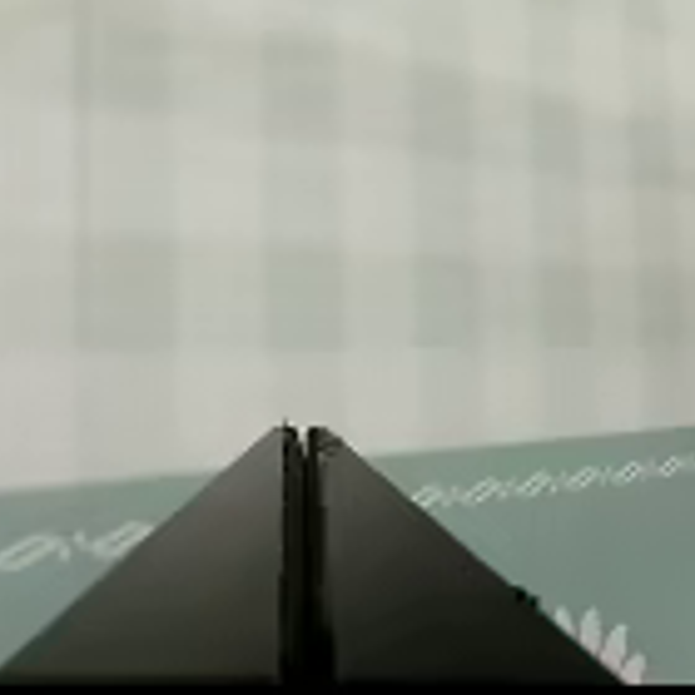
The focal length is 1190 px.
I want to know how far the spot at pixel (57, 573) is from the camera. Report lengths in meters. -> roughly 0.371 m
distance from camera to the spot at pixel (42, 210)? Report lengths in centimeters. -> roughly 37.3 cm
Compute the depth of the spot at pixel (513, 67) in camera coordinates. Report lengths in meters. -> roughly 0.522 m
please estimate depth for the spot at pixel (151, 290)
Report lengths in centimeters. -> roughly 39.8 cm
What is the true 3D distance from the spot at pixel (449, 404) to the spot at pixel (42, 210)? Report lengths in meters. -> roughly 0.188 m
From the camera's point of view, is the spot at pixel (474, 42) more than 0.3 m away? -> yes
